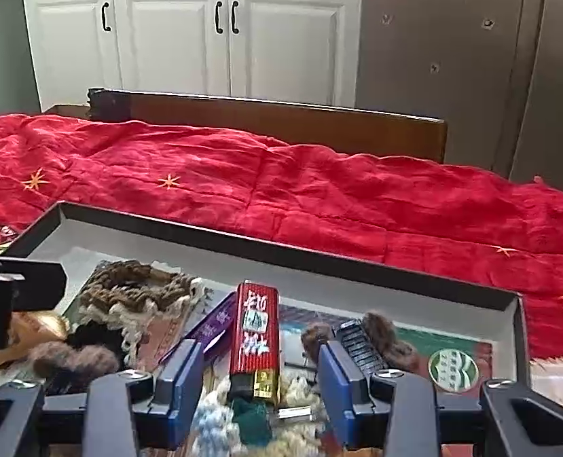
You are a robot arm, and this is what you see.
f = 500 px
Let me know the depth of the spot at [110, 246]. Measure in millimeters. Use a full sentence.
From the viewpoint of this photo, the spot at [110, 246] is 338 millimeters away.
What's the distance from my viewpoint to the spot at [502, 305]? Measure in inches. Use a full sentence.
The spot at [502, 305] sits 10.9 inches from the camera.
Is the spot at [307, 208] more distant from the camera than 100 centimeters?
no
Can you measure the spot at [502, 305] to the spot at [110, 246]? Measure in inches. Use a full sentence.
The distance from the spot at [502, 305] to the spot at [110, 246] is 10.2 inches.
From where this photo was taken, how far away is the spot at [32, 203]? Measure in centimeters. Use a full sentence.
The spot at [32, 203] sits 40.6 centimeters from the camera.
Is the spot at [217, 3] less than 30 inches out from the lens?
no
